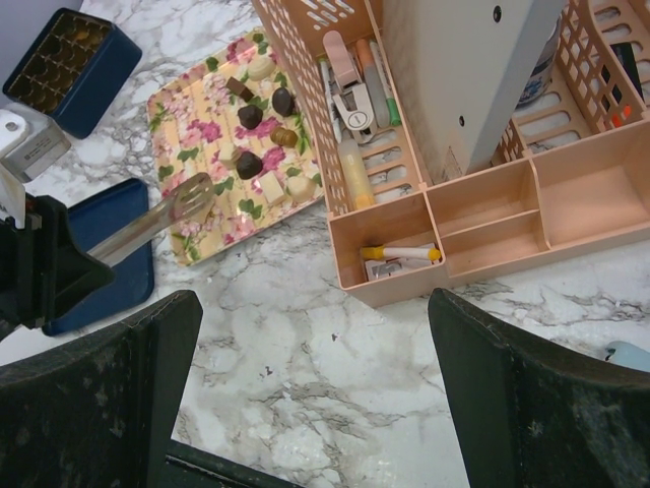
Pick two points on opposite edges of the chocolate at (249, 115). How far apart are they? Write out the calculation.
Real size ≈ 3.1 cm
Endpoints: (241, 124), (258, 107)
Size in the image = √((258 - 241)² + (124 - 107)²) = 24 px
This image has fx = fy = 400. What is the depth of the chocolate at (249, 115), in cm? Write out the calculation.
Depth = focal length × real size / size in the image = 400 × 3.1 / 24 = 51.7 cm
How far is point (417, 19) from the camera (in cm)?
33.1
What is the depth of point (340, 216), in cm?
33.6
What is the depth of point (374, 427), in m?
0.359
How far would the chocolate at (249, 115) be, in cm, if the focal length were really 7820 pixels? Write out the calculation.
Depth = focal length × real size / size in the image = 7820 × 3.1 / 24 = 1010.1 cm
